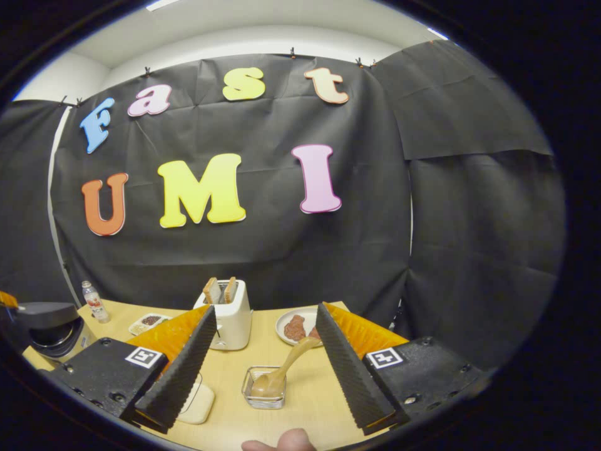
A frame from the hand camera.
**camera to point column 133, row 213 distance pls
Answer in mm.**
643

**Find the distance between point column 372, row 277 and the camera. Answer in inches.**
35

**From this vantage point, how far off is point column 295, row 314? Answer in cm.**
61

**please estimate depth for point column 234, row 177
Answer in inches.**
30

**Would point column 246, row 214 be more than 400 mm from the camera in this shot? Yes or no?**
Yes.

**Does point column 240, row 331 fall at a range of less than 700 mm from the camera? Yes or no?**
Yes.

